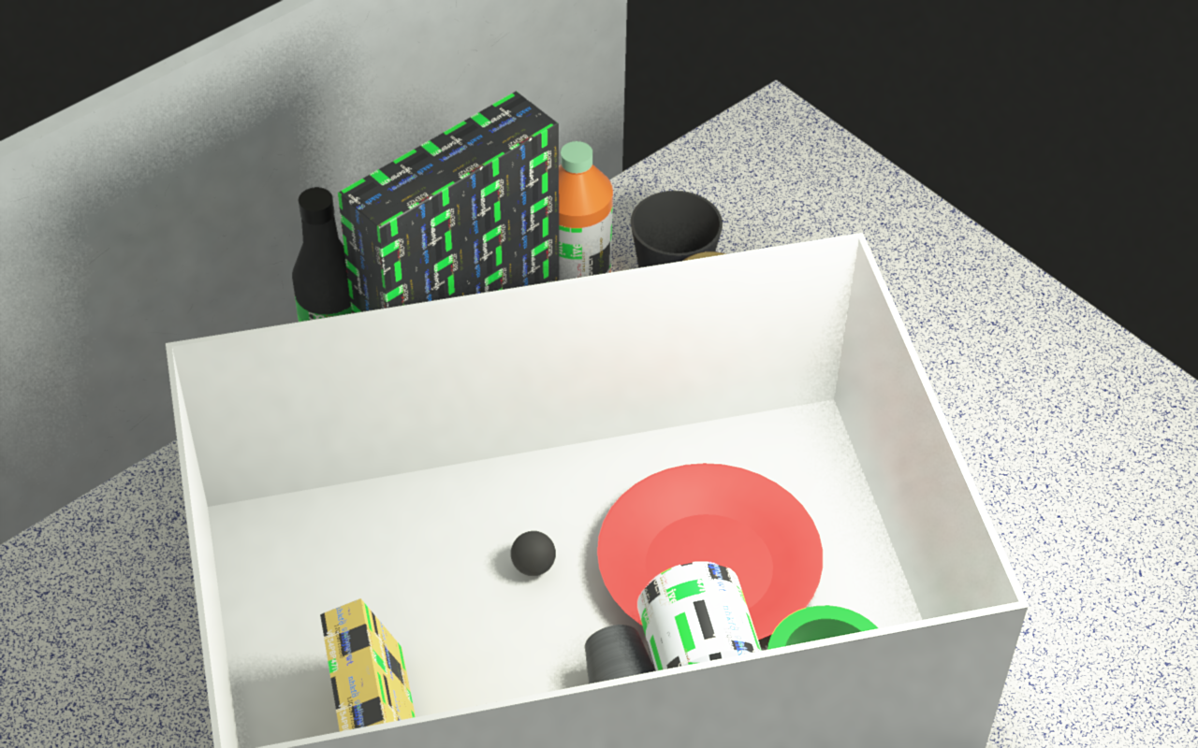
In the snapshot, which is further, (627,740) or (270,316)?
(270,316)

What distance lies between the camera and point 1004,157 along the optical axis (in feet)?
10.83

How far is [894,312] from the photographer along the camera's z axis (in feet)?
5.55

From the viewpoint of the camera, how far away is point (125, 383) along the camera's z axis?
2.18 metres

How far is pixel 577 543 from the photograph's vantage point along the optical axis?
5.902 ft

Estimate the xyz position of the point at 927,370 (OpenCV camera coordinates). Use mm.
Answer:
(315, -3, 1942)

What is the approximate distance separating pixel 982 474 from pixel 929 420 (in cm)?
24.2

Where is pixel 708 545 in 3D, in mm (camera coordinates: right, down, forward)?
(98, 153, 1794)

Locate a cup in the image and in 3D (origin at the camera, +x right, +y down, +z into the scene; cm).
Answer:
(674, 227), at (7.5, -14.5, 200.3)

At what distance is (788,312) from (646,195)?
13.49 inches

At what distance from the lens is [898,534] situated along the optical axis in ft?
5.83

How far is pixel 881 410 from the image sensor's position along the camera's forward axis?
1768 mm

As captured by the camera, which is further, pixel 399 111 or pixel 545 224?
pixel 399 111

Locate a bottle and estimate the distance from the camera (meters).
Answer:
(583, 214), 1.914 meters

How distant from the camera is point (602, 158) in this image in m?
2.55

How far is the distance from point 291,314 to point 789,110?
611 millimetres

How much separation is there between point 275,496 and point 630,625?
0.35 meters

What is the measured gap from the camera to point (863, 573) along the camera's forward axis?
1.78 metres

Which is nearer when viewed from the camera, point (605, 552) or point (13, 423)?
point (605, 552)
